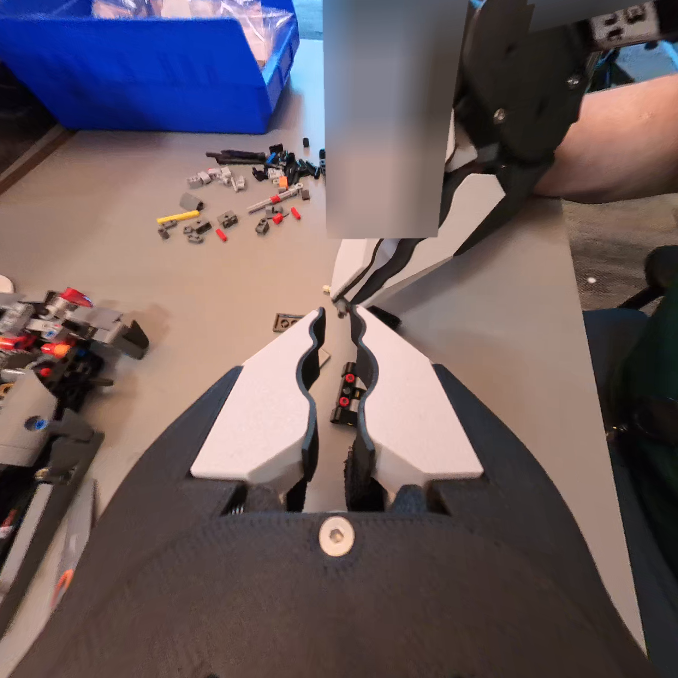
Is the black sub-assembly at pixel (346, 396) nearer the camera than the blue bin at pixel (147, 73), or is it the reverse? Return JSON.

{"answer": "black sub-assembly"}

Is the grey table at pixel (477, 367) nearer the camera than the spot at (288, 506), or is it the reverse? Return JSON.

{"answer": "spot at (288, 506)"}

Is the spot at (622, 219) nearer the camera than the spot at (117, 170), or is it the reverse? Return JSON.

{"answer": "spot at (117, 170)"}

